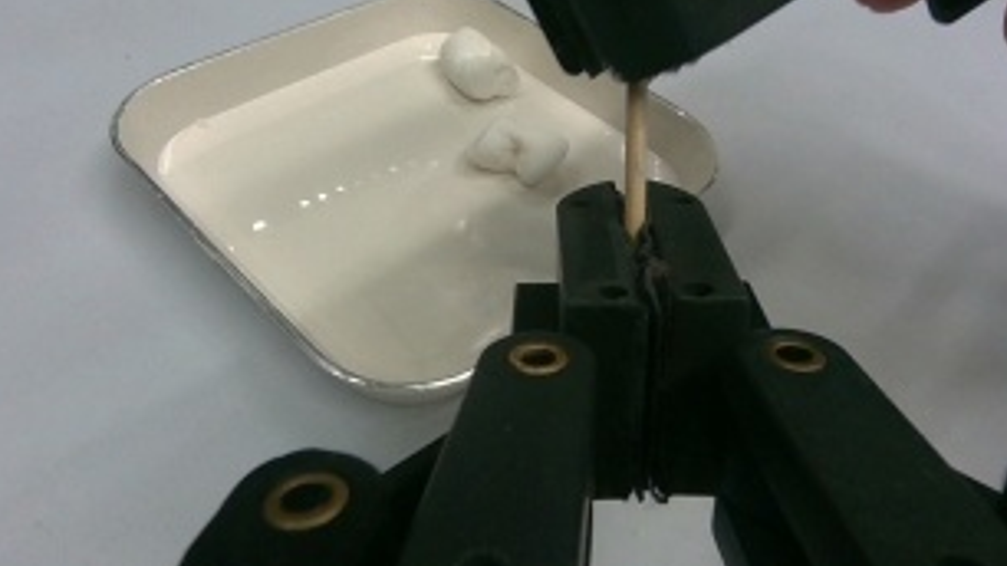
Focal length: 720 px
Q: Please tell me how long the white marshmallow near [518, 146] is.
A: 2.8 centimeters
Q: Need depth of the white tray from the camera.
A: 24.2 centimeters
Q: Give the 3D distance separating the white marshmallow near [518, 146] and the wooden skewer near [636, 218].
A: 15.5 centimeters
